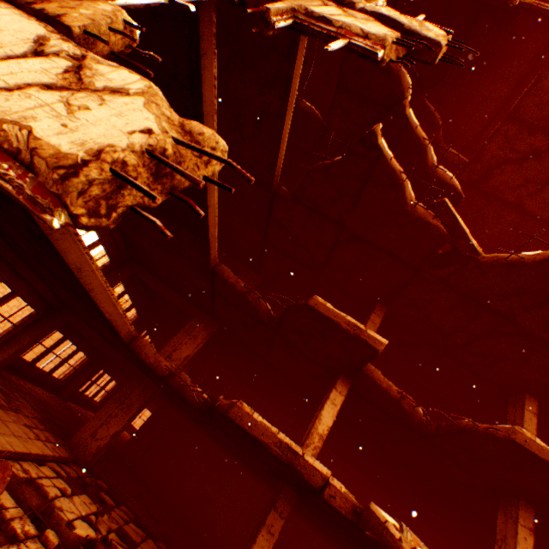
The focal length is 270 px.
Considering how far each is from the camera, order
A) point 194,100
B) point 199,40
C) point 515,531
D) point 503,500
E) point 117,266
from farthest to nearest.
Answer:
point 117,266 > point 503,500 > point 515,531 > point 194,100 > point 199,40

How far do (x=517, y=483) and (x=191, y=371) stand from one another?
511 inches

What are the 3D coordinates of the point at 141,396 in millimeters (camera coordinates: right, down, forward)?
(-4430, 4060, 9117)

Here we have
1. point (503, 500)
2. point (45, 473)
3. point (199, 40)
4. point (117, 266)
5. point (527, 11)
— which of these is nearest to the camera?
point (199, 40)

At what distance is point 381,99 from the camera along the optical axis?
794cm

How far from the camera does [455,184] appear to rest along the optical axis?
8.11 metres

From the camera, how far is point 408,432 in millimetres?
7855

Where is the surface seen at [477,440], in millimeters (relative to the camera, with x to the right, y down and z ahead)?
(4657, 3810, 6301)

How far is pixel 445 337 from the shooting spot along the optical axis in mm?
8773

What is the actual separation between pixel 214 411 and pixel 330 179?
254 inches

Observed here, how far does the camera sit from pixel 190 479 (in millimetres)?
11977

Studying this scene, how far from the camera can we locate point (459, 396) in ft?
33.6

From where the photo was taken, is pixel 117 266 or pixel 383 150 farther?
pixel 117 266

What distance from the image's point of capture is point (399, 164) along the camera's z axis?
8.69m

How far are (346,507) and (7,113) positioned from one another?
6.00m

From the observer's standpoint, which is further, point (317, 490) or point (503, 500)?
point (503, 500)

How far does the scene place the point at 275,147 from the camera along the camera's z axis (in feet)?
25.9

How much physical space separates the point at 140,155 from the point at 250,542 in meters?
7.53

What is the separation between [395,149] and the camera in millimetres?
8500

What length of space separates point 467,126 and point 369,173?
9186 mm

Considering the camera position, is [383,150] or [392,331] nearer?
[383,150]

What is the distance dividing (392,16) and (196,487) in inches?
613

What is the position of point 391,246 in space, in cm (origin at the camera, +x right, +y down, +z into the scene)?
(335, -80, 785)
